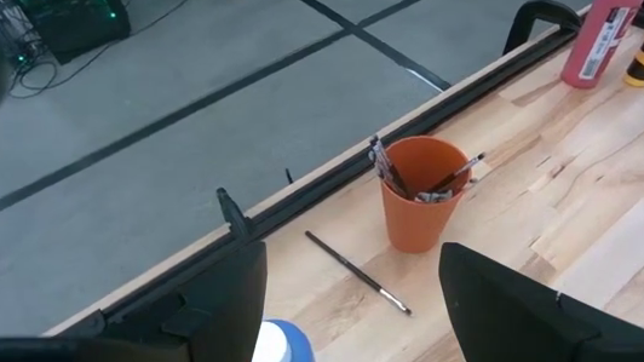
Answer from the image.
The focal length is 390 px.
### In a right-to-left scan of the image, is the orange plastic cup met before or after the midpoint?
[a] after [b] before
b

### Which vertical edge of the picture, right or left, is nearest to the orange plastic cup?
[a] left [b] right
b

